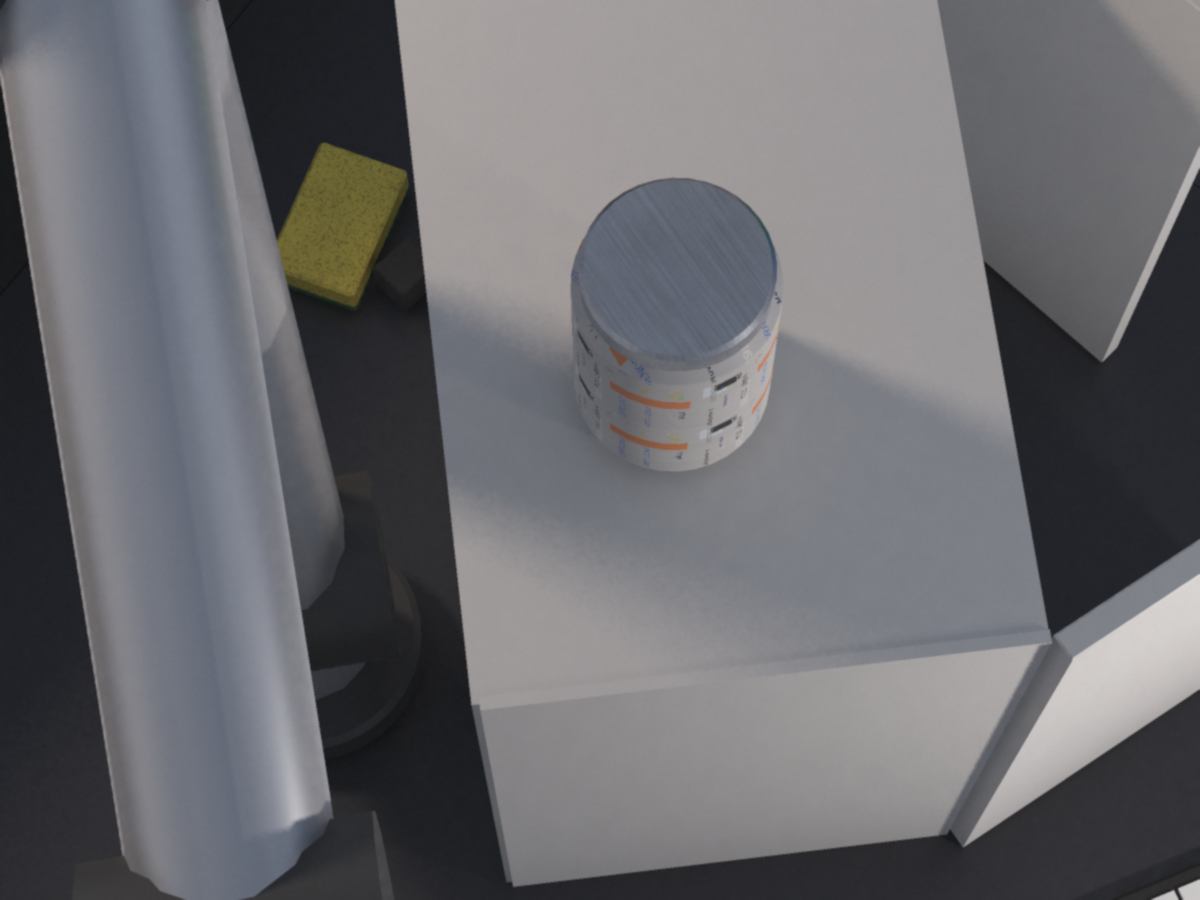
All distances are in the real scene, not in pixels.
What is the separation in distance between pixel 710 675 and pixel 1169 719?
0.518m

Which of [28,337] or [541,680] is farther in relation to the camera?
[28,337]

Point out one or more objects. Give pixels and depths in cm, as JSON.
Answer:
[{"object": "sponge", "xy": [340, 225], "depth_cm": 177.0}]

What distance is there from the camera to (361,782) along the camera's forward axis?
66.32 inches

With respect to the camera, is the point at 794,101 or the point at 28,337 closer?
the point at 794,101

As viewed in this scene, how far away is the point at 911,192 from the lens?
4.396ft

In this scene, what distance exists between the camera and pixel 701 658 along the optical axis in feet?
4.161

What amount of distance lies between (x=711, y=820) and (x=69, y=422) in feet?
1.943

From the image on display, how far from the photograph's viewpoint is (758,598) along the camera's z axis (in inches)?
50.28

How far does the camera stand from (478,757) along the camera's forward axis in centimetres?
168.9

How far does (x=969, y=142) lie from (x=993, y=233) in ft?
0.287

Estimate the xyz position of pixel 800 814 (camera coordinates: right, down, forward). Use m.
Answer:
(0.109, 0.197, 1.566)

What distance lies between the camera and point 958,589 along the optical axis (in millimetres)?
1278

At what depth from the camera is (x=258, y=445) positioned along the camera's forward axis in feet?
3.502

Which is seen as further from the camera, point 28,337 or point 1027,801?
point 28,337

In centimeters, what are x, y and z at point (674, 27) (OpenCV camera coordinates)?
(3.5, -20.0, 136.8)

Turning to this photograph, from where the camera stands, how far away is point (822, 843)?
1.653 metres

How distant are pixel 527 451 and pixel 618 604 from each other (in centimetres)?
8.2
